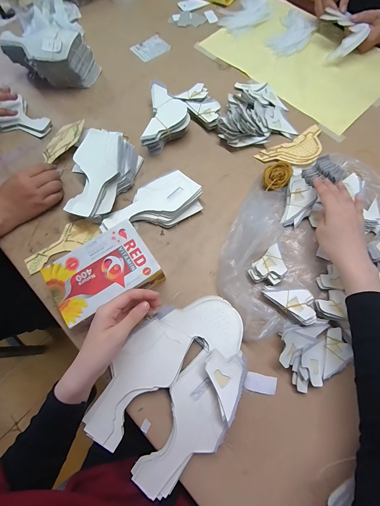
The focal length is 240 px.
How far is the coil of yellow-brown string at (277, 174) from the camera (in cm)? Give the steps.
Opposite edges: (262, 174), (292, 174)
Physical size: about 5.9 cm
Apparent size = 292 - 262 = 30 px
Distance from the camera = focal length * physical size / apparent size = 240 * 5.9 / 30 = 47.2 cm
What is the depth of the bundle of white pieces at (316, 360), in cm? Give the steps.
Opposite edges: (281, 364), (341, 329)
Physical size: about 10.8 cm
Apparent size = sqrt((341 - 281)^2 + (364 - 329)^2) = 69 px
Distance from the camera = focal length * physical size / apparent size = 240 * 10.8 / 69 = 37.6 cm
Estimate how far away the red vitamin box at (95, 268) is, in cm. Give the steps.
Opposite edges: (52, 297), (148, 248)
Physical size: about 18.0 cm
Apparent size = sqrt((148 - 52)^2 + (297 - 248)^2) = 108 px
Distance from the camera = focal length * physical size / apparent size = 240 * 18.0 / 108 = 40.0 cm
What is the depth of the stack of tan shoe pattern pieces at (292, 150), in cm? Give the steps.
Opposite edges: (256, 159), (320, 129)
Physical size: about 14.8 cm
Apparent size = sqrt((320 - 256)^2 + (159 - 129)^2) = 71 px
Distance from the camera = focal length * physical size / apparent size = 240 * 14.8 / 71 = 50.0 cm
